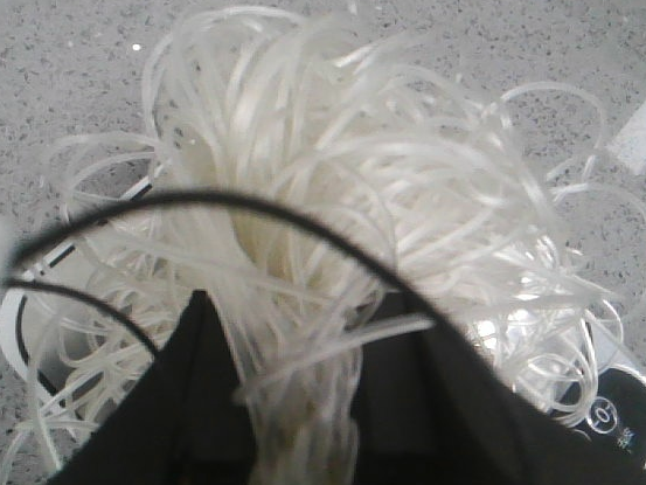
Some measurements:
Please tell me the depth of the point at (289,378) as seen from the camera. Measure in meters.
The depth is 0.096 meters.
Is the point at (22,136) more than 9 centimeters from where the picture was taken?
yep
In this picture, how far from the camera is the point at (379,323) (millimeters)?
It's about 104 millimeters away.
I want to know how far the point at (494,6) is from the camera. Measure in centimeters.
26.3 centimeters, roughly.
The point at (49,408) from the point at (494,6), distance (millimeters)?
Looks like 245 millimeters.
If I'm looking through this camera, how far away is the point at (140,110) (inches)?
Its depth is about 8.7 inches.
